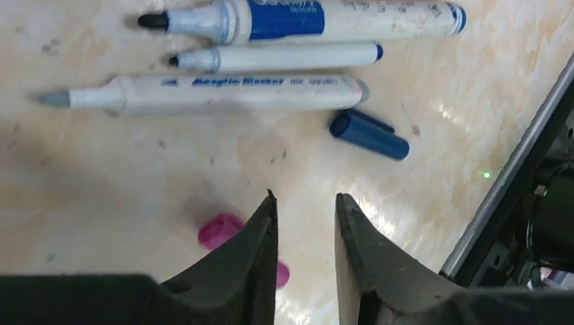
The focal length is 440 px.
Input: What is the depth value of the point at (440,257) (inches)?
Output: 9.9
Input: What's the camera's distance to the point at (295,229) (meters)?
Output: 0.183
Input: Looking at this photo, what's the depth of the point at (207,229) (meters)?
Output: 0.157
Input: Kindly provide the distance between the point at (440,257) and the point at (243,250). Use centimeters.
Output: 18.4
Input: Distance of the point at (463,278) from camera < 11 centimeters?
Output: No
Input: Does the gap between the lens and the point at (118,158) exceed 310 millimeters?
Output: No
